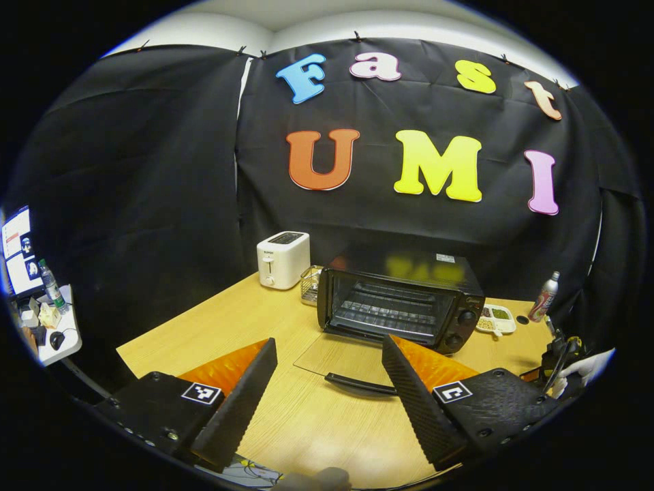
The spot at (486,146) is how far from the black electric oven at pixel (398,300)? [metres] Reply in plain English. The distance separating the black electric oven at pixel (398,300) and the spot at (486,146) is roughly 0.694 metres.
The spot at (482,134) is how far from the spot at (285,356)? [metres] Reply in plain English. The distance separating the spot at (285,356) and the spot at (482,134) is roughly 0.988 metres.
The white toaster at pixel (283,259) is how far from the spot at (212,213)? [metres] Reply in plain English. The distance separating the spot at (212,213) and the white toaster at pixel (283,259) is roughly 0.444 metres.
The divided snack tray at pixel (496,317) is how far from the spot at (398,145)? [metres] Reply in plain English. The distance separating the spot at (398,145) and the divided snack tray at pixel (496,317) is roughly 0.703 metres.
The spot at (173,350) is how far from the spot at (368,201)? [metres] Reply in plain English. The distance separating the spot at (368,201) and the spot at (173,350) is roughly 0.782 metres.
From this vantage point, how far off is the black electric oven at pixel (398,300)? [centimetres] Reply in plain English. From where the picture was taken, the black electric oven at pixel (398,300) is about 52.2 centimetres away.
